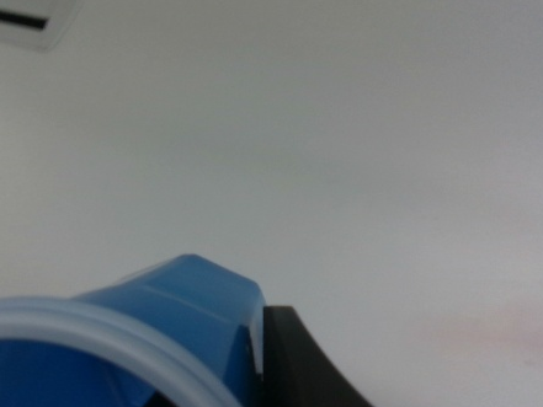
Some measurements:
Operator: Looking at this photo, what's the depth of point (x=31, y=43)?
a: 85 cm
b: 43 cm
c: 22 cm
d: 11 cm
Robot: b
Operator: Measure point (x=523, y=37) to point (x=31, y=43), straight line.
a: 35 cm
b: 9 cm
c: 15 cm
d: 23 cm
Robot: a
Operator: How much distance separates the camera from point (x=488, y=103)?
a: 35 cm
b: 18 cm
c: 9 cm
d: 67 cm
Robot: a
